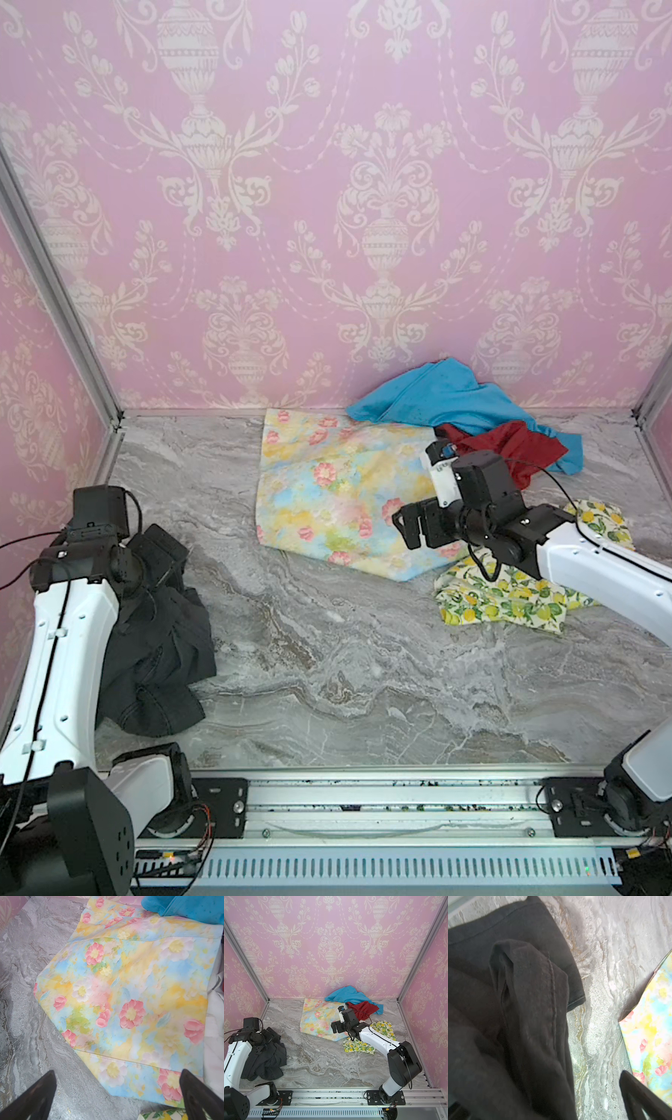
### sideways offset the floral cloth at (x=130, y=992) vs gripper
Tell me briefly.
Estimate: 2.8 cm to the right.

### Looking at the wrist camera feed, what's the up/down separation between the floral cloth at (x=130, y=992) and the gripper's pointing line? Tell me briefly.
0.3 cm up relative to the gripper axis.

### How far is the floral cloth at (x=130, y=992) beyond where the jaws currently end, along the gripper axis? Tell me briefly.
About 15.2 cm, forward only.

